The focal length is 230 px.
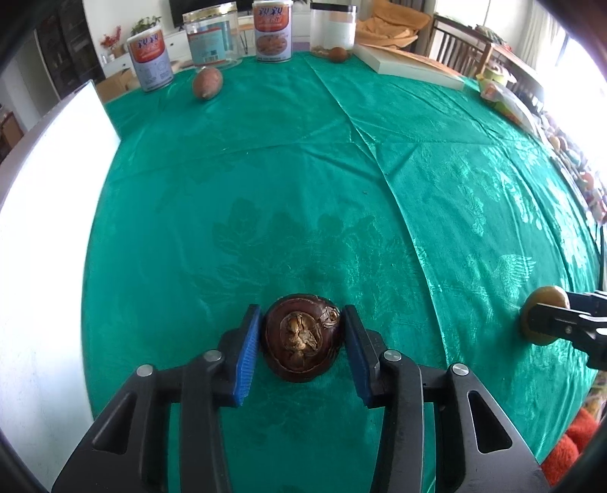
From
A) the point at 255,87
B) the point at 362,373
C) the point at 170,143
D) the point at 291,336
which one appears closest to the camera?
the point at 362,373

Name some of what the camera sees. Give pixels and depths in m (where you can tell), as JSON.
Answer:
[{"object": "book", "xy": [410, 66], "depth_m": 0.277}, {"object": "white board", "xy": [45, 227]}, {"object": "reddish sweet potato", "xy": [206, 84], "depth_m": 0.212}]

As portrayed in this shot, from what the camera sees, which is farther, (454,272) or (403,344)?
(454,272)

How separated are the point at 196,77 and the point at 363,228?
0.895 feet

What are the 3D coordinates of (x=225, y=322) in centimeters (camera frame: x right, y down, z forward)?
(-4.3, 4.1, 12.5)

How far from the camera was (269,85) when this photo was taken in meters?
0.250

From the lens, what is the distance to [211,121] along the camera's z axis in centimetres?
21.2

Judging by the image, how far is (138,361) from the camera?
0.110 meters

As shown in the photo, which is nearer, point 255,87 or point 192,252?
point 192,252

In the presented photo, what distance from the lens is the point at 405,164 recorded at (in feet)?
0.607

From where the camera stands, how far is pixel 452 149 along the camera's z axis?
8.03 inches

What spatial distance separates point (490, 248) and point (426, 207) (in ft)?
0.231

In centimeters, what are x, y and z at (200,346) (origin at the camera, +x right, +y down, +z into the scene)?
(-5.7, 5.6, 11.8)

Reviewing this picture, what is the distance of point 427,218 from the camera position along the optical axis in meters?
0.159

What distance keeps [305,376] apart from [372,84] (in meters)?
0.358

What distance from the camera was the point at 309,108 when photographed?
22.1 cm

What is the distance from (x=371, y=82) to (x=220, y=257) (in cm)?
32.4

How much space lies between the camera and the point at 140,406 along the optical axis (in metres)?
0.045
